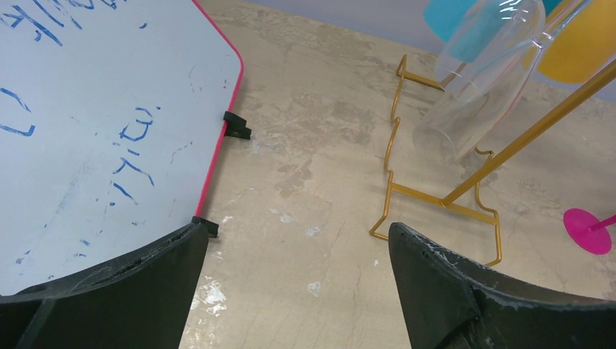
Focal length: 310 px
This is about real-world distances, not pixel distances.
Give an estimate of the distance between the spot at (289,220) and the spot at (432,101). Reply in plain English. The spot at (289,220) and the spot at (432,101) are 358 millimeters apart.
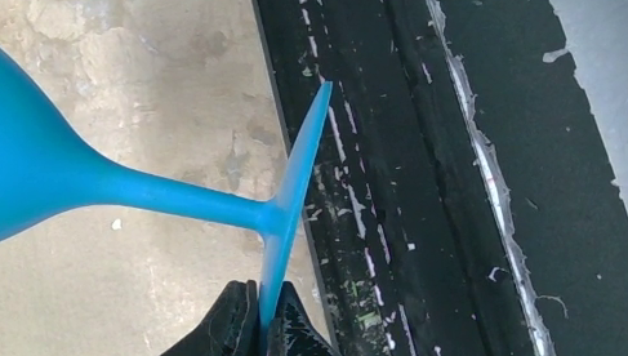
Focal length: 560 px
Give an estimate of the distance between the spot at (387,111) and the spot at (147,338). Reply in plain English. The spot at (387,111) and the spot at (147,338) are 162 millimeters apart.
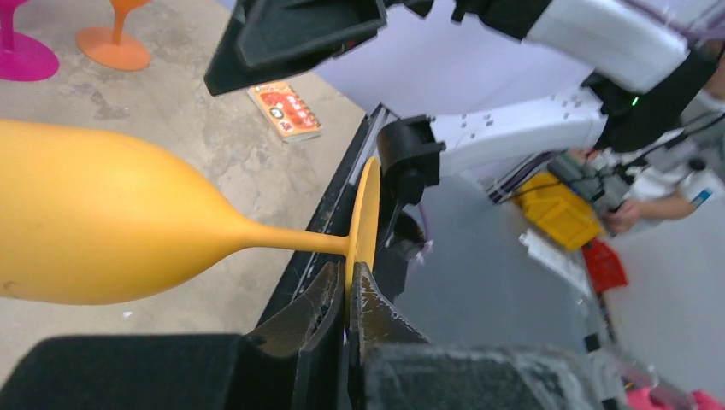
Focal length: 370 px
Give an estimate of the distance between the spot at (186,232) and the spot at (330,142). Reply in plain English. The spot at (186,232) and the spot at (330,142) are 459 millimeters apart.
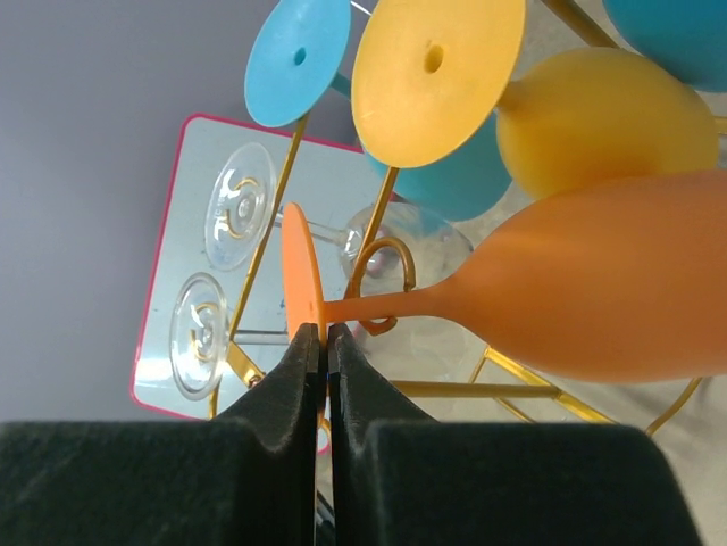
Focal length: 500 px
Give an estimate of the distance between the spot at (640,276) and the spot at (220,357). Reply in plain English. The spot at (640,276) and the spot at (220,357) are 199 millimeters apart.
